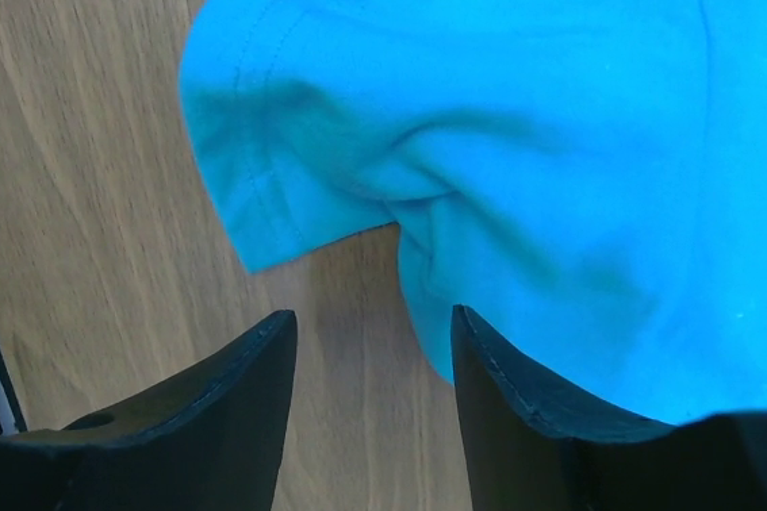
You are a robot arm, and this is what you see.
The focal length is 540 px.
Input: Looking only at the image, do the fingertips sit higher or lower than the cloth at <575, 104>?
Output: In the image, the fingertips appear lower than the cloth at <575, 104>.
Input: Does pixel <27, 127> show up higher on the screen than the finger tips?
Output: Yes.
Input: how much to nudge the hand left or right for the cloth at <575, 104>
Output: Should be 5.3 cm to the right.
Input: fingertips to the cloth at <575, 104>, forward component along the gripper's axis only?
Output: 3.5 cm in the pointing direction.
